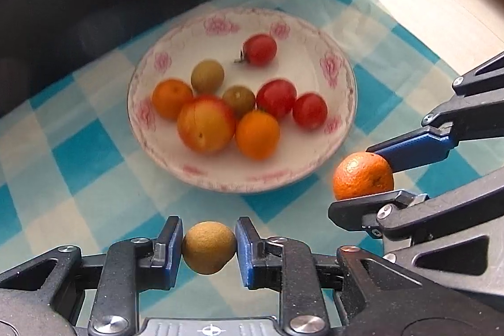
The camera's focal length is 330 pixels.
Prompt: For the plate seen at [341, 97] to end up at the checked cloth seen at [43, 160], does it shift right or left?
Response: Left

Prompt: What is the depth of the checked cloth seen at [43, 160] relative to the small brown fruit seen at [208, 248], as seen from the camera: farther or closer?
Response: Farther

Prompt: In image coordinates, is the checked cloth seen at [43, 160] located right or left of the small brown fruit seen at [208, 248]?
Response: Left

Prompt: Does the plate seen at [341, 97] measure under 10 centimeters across?
Response: No

Prompt: The plate seen at [341, 97] is the target. Does the small brown fruit seen at [208, 248] need to go farther from the camera or closer to it to reach it? Answer with one word.
Response: Farther

Prompt: In the image, should the plate seen at [341, 97] move up or down to reach the small brown fruit seen at [208, 248]?
Response: Down

Prompt: When the plate seen at [341, 97] is moved to the checked cloth seen at [43, 160], is the motion up or down in the image?
Response: Down

